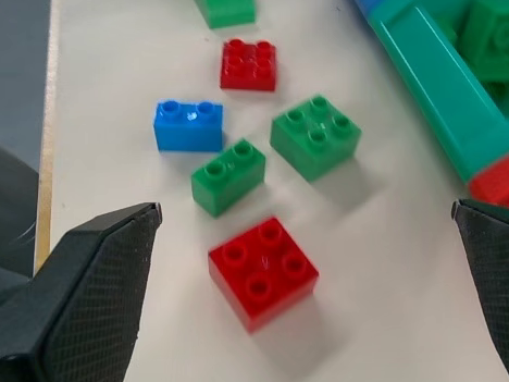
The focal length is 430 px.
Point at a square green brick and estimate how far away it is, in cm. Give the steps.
Location: (313, 136)
Opposite edges: (289, 111), (341, 163)
Apparent span = √((341 − 289)² + (163 − 111)²) = 74 px
Actual span ≈ 3.8 cm
Depth = focal length × actual span / apparent span = 430 × 3.8 / 74 = 22.1 cm
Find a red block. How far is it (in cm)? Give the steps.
Location: (248, 65)
Opposite edges: (222, 63), (277, 67)
Apparent span = √((277 − 222)² + (67 − 63)²) = 55 px
Actual span ≈ 3.2 cm
Depth = focal length × actual span / apparent span = 430 × 3.2 / 55 = 25.0 cm
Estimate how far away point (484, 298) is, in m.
0.090
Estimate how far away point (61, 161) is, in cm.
21.1
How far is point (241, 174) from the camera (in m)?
0.194
